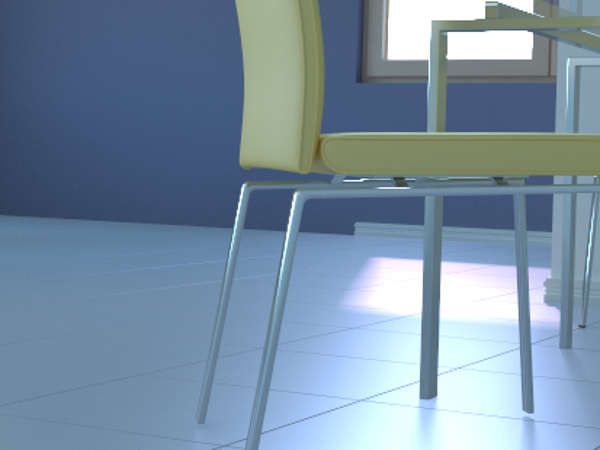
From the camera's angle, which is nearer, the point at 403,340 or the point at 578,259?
the point at 403,340

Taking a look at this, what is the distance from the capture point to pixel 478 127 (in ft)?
18.7

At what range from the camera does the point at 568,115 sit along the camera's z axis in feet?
7.88

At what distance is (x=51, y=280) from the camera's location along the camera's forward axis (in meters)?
3.54

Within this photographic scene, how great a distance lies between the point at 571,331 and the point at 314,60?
128cm

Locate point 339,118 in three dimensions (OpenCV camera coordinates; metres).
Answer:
(0.19, -0.50, 6.05)

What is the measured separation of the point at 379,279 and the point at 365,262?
0.65 metres

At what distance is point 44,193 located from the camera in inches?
274

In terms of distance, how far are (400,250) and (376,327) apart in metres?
2.40

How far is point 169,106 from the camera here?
654 cm

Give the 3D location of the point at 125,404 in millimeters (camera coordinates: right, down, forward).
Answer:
(-238, 246, 1816)

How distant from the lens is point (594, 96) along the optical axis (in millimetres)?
3182

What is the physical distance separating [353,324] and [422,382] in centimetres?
86

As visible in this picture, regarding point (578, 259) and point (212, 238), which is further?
point (212, 238)

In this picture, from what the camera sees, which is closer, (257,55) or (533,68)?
(257,55)

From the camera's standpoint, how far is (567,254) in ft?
7.92

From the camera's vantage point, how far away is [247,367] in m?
2.14

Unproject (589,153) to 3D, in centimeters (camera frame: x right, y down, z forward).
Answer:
(31, -8, 137)

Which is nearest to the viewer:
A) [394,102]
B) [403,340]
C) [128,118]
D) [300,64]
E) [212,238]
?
[300,64]

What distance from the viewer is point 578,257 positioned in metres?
3.22

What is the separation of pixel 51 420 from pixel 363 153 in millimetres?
624

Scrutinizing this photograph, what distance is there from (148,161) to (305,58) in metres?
5.35

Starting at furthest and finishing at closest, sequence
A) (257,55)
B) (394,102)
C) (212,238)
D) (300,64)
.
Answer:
(394,102) → (212,238) → (257,55) → (300,64)
